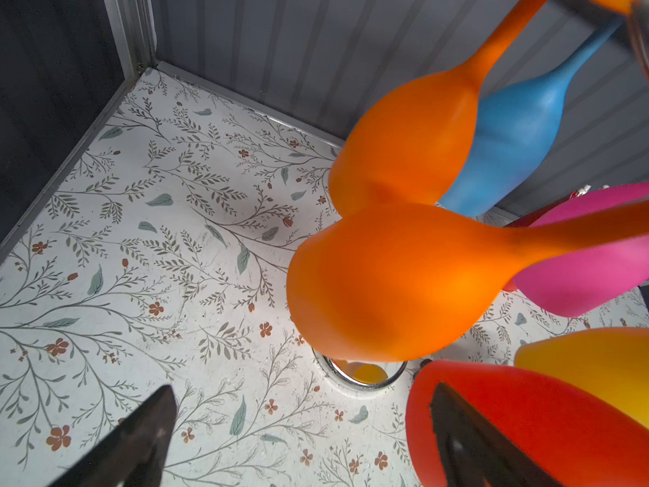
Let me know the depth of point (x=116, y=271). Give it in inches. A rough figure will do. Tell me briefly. It's about 12 inches away.
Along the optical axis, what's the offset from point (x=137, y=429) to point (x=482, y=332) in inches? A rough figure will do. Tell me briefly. By about 16 inches.
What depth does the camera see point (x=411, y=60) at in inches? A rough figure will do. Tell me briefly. It's about 17 inches away.
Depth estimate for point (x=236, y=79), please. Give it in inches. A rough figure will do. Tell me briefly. The depth is 19 inches.
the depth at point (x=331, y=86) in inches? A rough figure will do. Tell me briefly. Its depth is about 19 inches.
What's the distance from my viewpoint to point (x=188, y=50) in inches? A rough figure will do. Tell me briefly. That's 18 inches.
